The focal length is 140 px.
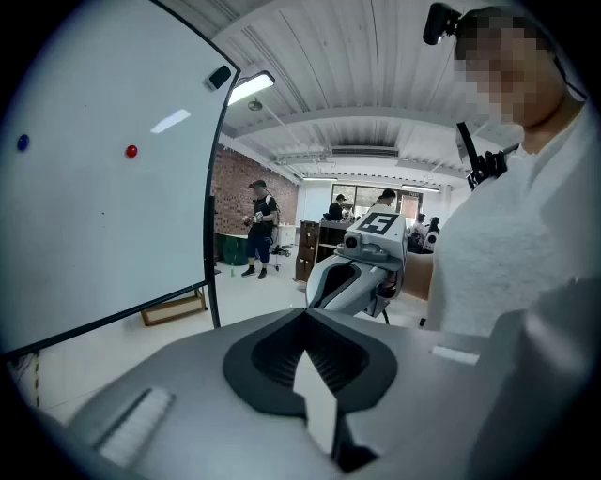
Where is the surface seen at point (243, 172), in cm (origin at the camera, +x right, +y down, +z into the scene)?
(-140.8, -161.1, 308.5)

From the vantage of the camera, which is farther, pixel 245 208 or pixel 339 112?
pixel 245 208

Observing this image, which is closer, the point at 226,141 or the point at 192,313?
the point at 192,313

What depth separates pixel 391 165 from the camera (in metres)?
2.73

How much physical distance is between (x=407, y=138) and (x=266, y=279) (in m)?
3.69

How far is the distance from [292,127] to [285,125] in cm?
38.1

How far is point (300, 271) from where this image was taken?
1.94 m

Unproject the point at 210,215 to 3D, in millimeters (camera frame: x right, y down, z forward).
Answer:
(-310, -80, 429)

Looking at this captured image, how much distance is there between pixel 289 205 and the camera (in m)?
4.67

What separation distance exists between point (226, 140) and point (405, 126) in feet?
11.26

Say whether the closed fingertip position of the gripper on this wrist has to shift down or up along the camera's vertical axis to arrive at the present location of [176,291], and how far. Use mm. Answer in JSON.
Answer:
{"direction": "down", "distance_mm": 103}

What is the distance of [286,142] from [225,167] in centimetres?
147.5

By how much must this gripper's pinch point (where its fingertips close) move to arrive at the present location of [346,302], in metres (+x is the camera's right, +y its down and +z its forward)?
(0.034, 0.007, 0.015)

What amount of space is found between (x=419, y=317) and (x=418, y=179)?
3.94 metres

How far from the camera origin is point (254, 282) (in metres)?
2.17

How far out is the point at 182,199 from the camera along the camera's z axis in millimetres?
331

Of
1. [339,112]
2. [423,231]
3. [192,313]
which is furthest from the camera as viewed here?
[423,231]

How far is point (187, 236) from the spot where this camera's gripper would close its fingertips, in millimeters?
444

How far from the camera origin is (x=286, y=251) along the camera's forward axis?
3729mm

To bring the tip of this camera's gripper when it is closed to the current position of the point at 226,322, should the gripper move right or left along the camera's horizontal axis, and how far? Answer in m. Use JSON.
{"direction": "left", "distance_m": 0.815}

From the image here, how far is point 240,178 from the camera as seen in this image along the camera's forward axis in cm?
305.5

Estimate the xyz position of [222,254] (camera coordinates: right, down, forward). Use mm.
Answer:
(-1771, 351, 2879)

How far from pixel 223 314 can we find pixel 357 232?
1.78 meters

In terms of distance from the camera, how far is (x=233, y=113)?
6.265 ft

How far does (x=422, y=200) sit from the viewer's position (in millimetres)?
3689

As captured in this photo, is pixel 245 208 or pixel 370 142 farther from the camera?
pixel 245 208

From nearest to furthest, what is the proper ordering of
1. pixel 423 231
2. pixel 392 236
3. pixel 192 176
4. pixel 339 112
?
pixel 392 236
pixel 192 176
pixel 339 112
pixel 423 231
